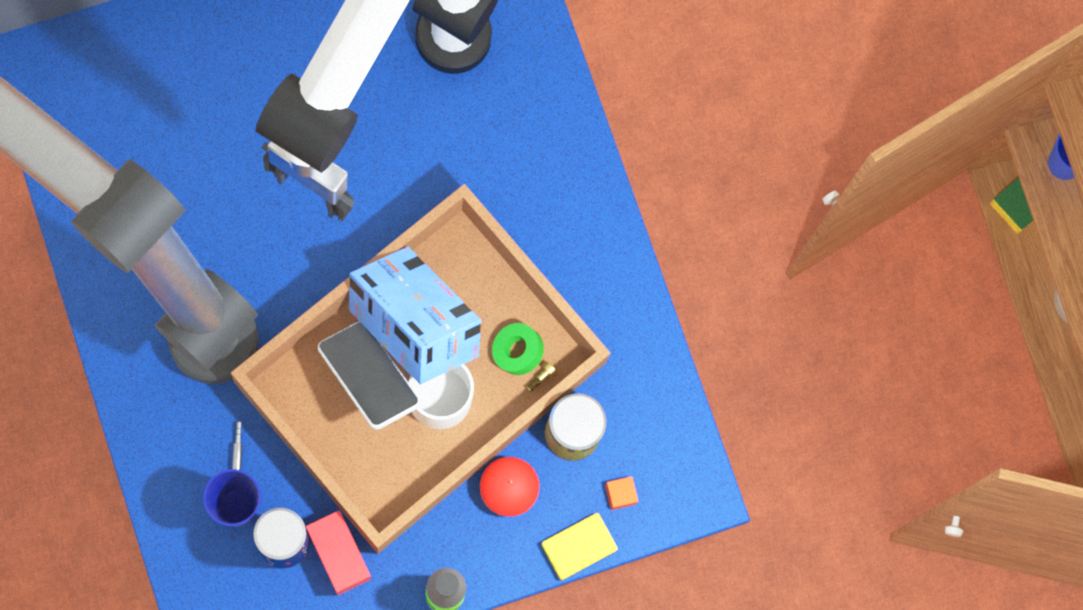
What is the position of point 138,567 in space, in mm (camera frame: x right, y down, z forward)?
(-661, 430, 4052)

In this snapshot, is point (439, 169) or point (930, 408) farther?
point (930, 408)

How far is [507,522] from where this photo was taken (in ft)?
10.784

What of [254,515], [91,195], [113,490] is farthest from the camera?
[113,490]

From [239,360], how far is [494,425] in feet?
1.152

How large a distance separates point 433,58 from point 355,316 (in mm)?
379

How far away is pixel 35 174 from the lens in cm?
288.1

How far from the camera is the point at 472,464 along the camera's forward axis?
3225 millimetres

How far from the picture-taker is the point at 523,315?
334.3cm

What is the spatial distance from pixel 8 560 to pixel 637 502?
127.1cm

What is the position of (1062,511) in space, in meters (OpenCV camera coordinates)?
(0.741, 0.293, 3.513)

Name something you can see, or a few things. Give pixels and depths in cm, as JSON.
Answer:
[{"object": "block", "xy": [338, 553], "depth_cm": 321.7}, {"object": "can", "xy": [575, 427], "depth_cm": 320.7}]

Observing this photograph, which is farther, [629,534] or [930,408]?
[930,408]

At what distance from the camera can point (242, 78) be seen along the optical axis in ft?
11.127

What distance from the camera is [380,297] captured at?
320.9cm

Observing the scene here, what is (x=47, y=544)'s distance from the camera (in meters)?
4.051

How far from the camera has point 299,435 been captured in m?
3.292

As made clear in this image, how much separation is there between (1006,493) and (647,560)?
2.629 feet
